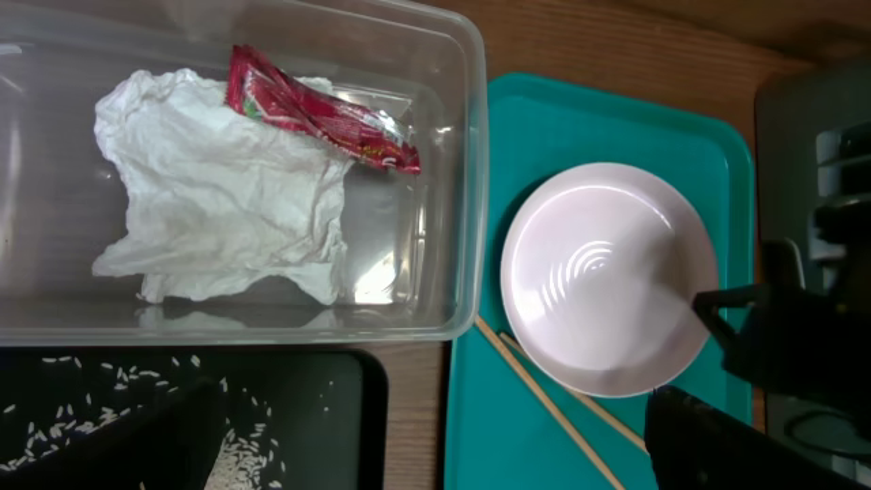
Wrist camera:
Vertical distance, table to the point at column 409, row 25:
95mm
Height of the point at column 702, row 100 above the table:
0mm
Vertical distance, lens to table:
329mm
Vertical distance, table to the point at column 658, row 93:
0mm
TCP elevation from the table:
235mm
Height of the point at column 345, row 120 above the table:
32mm
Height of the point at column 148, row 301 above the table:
18mm
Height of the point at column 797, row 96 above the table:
39mm
